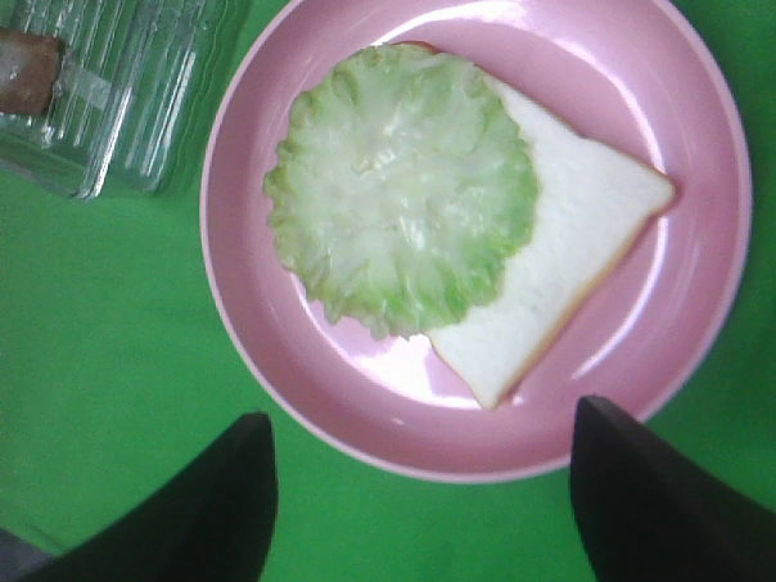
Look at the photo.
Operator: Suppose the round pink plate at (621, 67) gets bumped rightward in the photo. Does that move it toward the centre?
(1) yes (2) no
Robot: 2
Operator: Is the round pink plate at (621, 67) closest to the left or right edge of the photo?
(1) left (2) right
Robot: 2
